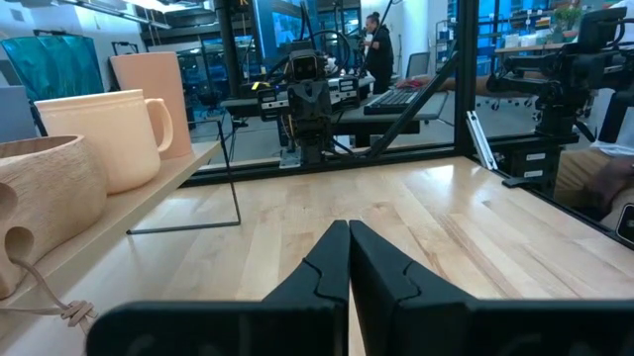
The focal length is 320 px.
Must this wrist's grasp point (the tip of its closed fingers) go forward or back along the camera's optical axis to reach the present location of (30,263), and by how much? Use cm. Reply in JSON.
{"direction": "forward", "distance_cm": 6.7}

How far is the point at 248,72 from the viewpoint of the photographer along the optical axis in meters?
1.25

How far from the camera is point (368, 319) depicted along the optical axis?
80 millimetres

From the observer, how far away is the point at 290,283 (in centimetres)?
6.5

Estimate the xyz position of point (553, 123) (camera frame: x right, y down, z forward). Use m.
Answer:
(0.564, -0.141, 0.767)

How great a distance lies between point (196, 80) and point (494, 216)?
16.761ft

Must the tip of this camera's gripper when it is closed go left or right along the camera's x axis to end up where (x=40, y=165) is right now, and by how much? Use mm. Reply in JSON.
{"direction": "left", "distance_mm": 180}

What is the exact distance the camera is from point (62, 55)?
37.2 centimetres

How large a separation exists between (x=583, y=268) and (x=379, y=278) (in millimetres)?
406

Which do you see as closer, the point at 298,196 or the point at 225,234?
the point at 225,234

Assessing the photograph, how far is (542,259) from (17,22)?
18.753 feet

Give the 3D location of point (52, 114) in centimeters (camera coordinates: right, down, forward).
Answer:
(-22.0, -5.5, 26.2)

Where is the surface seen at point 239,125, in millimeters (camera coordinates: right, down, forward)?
(-326, -228, 1301)

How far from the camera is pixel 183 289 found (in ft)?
1.29

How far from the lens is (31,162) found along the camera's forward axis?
0.616ft

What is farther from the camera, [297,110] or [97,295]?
[297,110]

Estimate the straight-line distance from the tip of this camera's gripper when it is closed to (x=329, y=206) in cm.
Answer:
47.0

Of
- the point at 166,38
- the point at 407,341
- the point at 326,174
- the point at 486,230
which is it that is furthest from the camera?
the point at 166,38

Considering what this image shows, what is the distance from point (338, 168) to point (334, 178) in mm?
59

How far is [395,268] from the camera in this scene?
7.1cm

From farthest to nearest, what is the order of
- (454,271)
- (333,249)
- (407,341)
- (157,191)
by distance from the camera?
(454,271) > (157,191) > (333,249) > (407,341)

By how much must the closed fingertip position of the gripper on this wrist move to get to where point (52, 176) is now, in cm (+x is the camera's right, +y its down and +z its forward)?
(-17.9, -2.2, 9.1)

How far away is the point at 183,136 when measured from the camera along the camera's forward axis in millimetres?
426

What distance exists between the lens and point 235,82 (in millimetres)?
1230

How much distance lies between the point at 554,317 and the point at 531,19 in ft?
17.38

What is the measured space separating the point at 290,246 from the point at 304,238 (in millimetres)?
27

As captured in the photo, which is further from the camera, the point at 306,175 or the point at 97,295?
the point at 306,175
